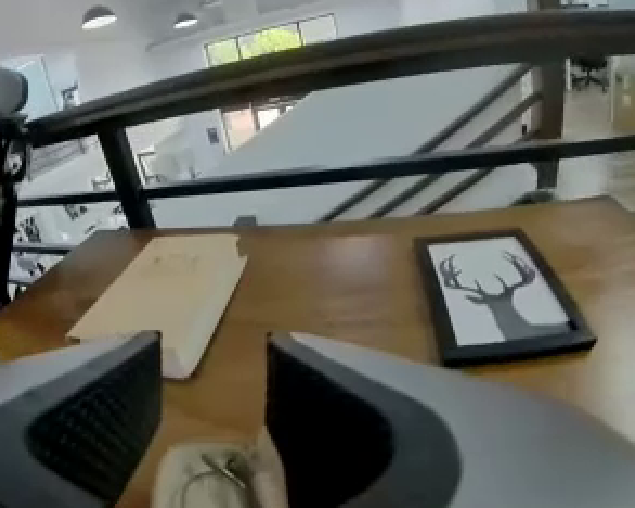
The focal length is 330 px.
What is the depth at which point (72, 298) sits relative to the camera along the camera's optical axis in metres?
0.435

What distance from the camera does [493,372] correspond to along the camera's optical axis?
0.300 metres

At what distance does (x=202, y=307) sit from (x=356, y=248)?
233mm

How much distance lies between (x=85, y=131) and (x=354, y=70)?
582mm

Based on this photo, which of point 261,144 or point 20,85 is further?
point 261,144

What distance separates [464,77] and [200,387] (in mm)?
2060

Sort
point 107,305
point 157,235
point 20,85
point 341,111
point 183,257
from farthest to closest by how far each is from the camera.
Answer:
point 341,111 → point 157,235 → point 183,257 → point 107,305 → point 20,85

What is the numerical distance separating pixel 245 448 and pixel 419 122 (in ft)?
6.458

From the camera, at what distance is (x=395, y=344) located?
1.127 feet

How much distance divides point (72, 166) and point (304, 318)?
597.9 cm

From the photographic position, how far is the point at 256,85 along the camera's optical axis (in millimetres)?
487

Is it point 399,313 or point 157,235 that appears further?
point 157,235

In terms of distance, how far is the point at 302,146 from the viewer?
6.532 ft

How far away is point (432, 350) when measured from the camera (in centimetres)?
33.1

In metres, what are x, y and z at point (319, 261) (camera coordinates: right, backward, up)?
(0.003, -0.470, -0.011)

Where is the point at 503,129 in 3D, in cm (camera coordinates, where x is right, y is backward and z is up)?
(113.2, -182.6, 66.1)

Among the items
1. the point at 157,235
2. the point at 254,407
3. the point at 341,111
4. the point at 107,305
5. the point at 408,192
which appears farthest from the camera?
the point at 408,192

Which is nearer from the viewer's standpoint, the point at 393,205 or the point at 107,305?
the point at 107,305

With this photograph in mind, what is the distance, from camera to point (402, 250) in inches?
18.39

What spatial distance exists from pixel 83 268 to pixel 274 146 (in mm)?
1684

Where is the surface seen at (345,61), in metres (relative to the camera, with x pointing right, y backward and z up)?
(0.057, -0.457, 0.288)

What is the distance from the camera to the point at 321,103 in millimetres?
1872

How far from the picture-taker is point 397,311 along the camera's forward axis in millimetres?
378
